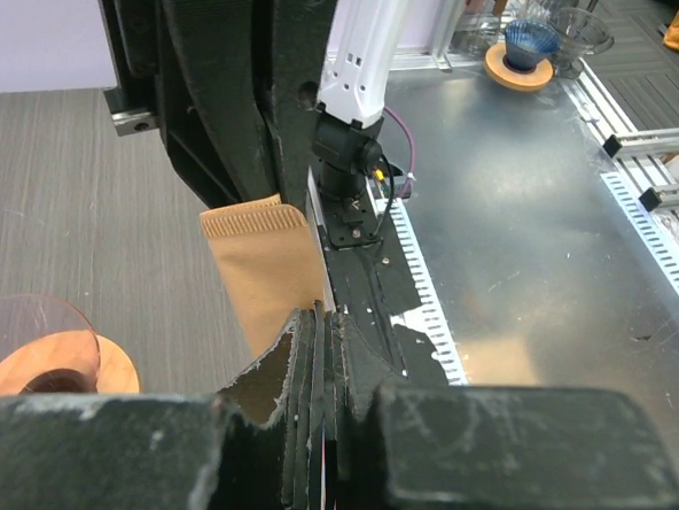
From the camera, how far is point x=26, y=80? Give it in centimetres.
approximately 70.0 centimetres
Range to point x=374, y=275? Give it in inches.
approximately 22.8 inches
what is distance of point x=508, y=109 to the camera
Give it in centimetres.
approximately 78.6 centimetres
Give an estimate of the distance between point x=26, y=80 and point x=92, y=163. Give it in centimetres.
approximately 21.6 centimetres
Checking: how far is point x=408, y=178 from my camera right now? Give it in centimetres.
approximately 66.5 centimetres
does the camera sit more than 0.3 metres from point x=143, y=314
yes
